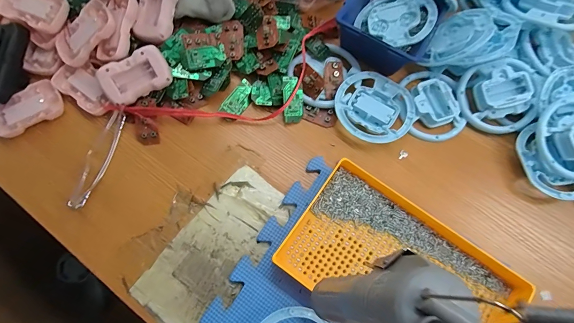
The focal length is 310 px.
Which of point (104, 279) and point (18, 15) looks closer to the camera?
point (104, 279)

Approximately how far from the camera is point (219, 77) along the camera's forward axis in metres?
0.419

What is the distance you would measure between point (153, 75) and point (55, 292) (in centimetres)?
89.2

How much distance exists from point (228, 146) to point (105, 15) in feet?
0.757

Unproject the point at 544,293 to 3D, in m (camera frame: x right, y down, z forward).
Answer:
(0.307, 0.159, 0.383)

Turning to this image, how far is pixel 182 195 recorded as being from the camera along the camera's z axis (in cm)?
37.8

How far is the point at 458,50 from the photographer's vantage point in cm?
42.0

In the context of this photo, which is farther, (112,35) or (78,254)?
(112,35)

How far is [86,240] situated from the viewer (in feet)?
1.144

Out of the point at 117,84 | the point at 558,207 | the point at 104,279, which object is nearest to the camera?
the point at 104,279

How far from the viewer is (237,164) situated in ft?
1.305

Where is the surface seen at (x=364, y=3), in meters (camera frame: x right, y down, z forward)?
(0.114, -0.236, 0.479)

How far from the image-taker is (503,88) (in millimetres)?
437

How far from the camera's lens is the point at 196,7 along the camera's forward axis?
1.389 ft

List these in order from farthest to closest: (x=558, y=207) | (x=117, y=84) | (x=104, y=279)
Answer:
(x=558, y=207)
(x=117, y=84)
(x=104, y=279)

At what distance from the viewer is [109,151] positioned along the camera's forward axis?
15.10 inches

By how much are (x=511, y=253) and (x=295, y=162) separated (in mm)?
294

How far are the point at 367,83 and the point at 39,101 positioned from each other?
1.467 feet

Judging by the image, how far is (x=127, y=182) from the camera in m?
0.376

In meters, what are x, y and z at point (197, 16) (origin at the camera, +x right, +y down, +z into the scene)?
(-0.126, -0.202, 0.429)

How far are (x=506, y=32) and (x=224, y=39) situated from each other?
1.232ft

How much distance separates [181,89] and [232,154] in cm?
11.4
